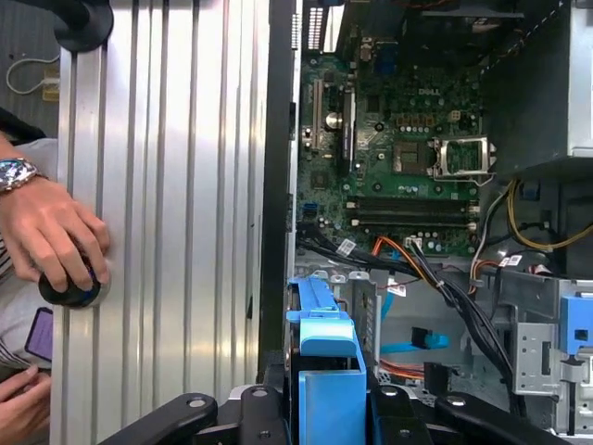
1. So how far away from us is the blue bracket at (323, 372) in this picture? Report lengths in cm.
12 centimeters
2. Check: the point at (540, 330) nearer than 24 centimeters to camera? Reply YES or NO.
NO
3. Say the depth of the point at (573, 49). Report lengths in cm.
31 centimeters
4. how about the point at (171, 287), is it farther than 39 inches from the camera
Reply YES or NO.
NO
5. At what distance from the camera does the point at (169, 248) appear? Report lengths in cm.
47 centimeters
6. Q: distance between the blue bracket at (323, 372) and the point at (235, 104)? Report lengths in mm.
424 millimeters
